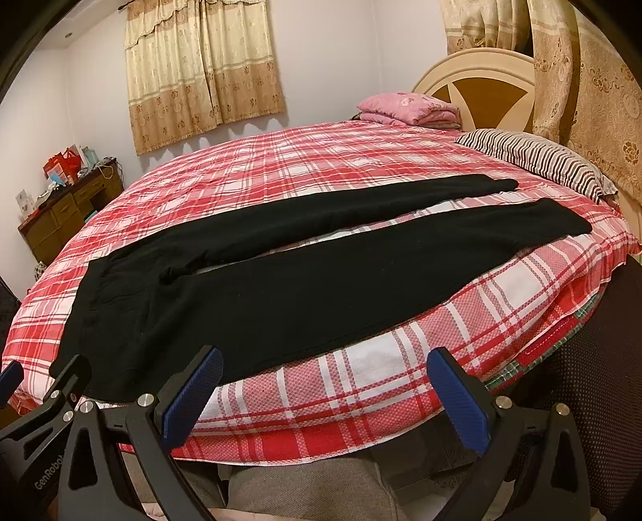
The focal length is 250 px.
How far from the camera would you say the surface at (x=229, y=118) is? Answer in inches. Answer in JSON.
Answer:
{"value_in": 70.3}
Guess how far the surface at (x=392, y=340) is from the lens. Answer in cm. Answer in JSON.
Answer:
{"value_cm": 19.9}
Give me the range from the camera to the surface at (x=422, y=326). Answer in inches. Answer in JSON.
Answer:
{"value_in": 7.8}
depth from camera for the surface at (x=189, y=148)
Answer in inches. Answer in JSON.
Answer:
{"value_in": 74.6}
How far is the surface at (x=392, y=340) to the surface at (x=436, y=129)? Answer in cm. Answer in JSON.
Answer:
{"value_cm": 124.6}
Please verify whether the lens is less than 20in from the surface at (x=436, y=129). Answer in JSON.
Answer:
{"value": false}
